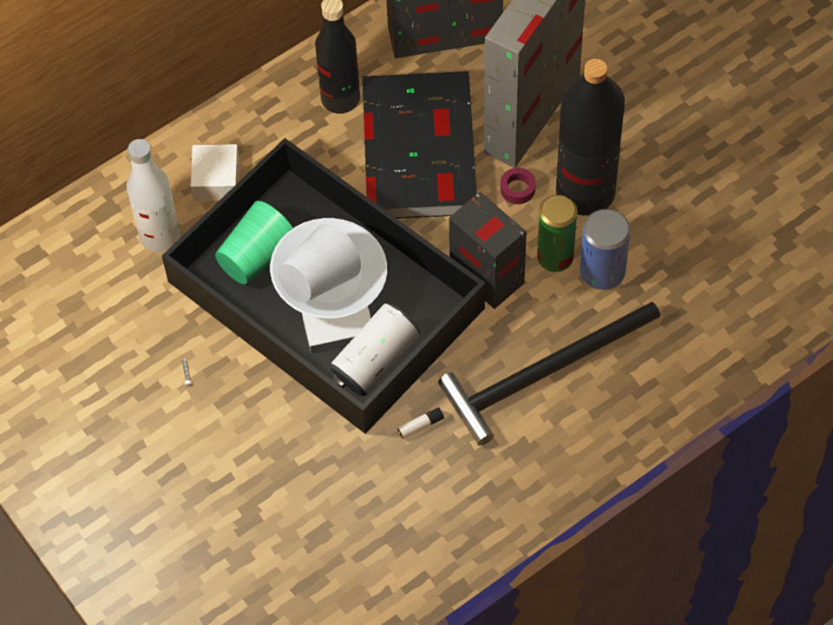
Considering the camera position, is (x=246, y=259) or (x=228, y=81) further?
(x=228, y=81)

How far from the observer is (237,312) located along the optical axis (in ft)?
10.18

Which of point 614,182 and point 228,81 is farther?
point 228,81

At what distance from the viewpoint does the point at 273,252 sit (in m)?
3.15

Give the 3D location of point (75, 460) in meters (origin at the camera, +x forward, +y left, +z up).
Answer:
(3.080, 0.473, -0.205)

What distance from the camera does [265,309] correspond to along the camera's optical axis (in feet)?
10.45

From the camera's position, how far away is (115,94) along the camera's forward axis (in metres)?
3.54

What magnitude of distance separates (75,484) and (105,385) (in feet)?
0.51

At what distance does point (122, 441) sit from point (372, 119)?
0.62 m

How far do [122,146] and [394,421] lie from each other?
839 mm

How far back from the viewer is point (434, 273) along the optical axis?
3199 mm

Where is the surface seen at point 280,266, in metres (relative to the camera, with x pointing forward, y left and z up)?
(3.074, 0.188, 0.064)

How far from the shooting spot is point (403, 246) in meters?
3.21

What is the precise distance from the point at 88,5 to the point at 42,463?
71.4 cm

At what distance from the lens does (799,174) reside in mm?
3279

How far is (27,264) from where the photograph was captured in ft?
10.61

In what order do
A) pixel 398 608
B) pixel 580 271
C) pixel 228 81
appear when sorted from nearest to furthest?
pixel 398 608 < pixel 580 271 < pixel 228 81
